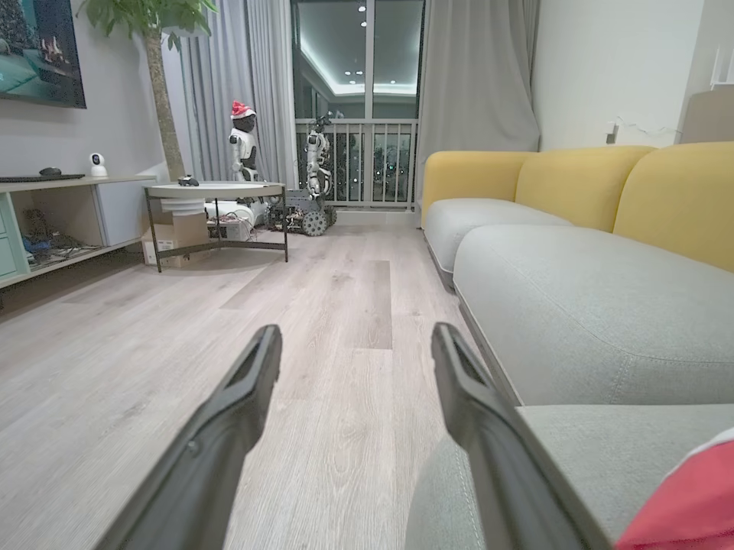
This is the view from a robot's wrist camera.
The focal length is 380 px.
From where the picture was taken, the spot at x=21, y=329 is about 134 centimeters away.
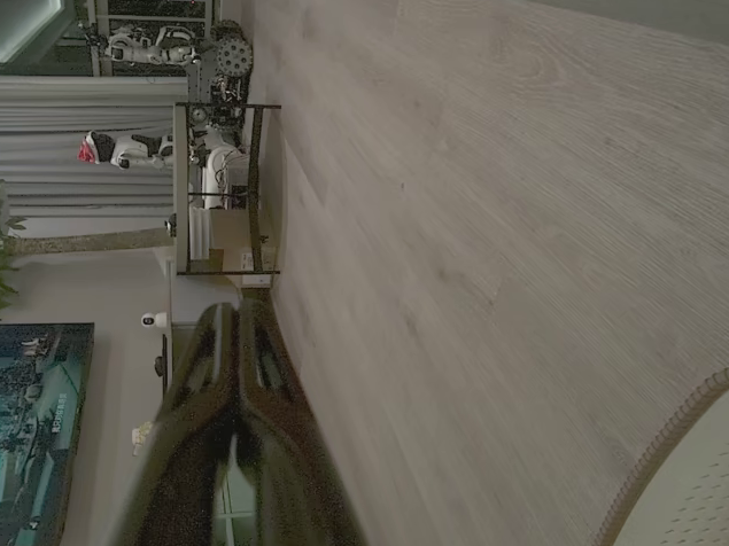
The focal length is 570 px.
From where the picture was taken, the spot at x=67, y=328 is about 265 centimeters away.
